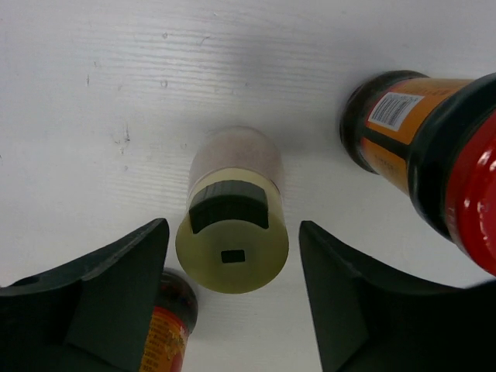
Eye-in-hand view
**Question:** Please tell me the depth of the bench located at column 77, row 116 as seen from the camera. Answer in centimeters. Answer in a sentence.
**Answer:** Looking through the camera, the bench located at column 77, row 116 is about 20.8 centimeters away.

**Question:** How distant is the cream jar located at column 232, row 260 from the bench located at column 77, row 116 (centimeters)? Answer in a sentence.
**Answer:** A string stretched from the bench located at column 77, row 116 to the cream jar located at column 232, row 260 would measure 15.9 centimeters.

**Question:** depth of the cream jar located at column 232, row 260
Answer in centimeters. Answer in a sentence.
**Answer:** Looking through the camera, the cream jar located at column 232, row 260 is about 12.6 centimeters away.

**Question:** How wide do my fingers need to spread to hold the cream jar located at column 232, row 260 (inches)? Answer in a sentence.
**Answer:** From the image, the width of the cream jar located at column 232, row 260 is estimated at 1.6 inches.

